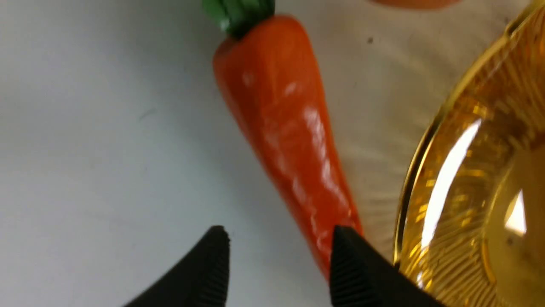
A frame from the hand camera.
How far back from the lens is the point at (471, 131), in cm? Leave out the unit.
18.5
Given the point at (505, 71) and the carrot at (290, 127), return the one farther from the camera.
point at (505, 71)
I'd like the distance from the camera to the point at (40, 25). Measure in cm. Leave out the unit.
15.4
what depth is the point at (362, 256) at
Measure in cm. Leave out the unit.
9.5
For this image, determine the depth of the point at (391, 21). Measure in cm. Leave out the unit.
17.7
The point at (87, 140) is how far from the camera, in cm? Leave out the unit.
16.5
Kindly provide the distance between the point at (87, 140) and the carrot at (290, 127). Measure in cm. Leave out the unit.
8.9
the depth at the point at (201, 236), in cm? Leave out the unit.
18.0
